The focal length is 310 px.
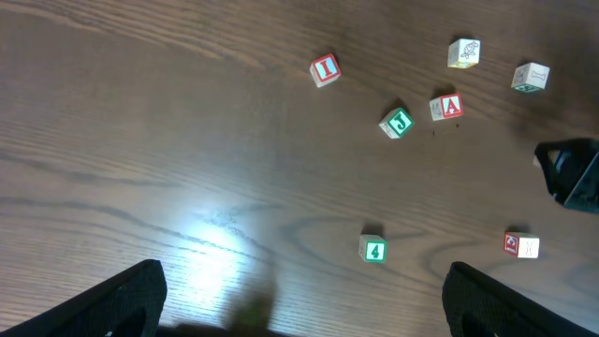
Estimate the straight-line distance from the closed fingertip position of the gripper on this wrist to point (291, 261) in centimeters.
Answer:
35.5

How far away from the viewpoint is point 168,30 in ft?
1.345

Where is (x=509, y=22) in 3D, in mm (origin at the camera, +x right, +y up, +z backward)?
(307, 216, -444)

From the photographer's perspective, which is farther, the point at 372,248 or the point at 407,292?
the point at 407,292

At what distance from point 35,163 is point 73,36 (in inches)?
6.97

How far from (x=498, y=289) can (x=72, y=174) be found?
0.492 m

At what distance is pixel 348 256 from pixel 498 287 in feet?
1.246

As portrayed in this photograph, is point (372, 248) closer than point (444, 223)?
Yes

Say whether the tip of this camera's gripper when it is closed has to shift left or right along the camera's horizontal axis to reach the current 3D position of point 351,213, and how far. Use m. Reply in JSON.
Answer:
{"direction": "right", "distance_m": 0.073}

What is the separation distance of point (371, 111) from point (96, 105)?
0.377 meters

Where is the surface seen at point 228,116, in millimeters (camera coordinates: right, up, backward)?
(-101, 72, -421)

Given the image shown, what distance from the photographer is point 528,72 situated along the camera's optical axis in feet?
1.373

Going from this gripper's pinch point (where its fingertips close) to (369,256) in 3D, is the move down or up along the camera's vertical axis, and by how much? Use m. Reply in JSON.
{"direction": "down", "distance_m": 0.086}

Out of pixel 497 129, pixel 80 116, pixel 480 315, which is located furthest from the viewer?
pixel 497 129

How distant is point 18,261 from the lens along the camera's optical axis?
1.342 ft

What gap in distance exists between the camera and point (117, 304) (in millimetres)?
72

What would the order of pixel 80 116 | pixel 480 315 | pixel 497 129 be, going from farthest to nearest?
1. pixel 497 129
2. pixel 80 116
3. pixel 480 315

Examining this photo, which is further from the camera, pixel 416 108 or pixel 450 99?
pixel 416 108

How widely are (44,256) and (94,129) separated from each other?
0.186 metres

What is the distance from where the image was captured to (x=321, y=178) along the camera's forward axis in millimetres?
434

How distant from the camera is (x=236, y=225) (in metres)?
0.428

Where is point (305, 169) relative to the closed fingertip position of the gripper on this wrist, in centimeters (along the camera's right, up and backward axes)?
(0.7, 3.2, -33.6)

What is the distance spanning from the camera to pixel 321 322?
44.3 centimetres

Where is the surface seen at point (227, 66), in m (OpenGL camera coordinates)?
(-0.101, 0.140, -0.418)

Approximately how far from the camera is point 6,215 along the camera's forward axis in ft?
1.329

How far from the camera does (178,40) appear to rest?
411mm

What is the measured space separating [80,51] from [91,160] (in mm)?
146
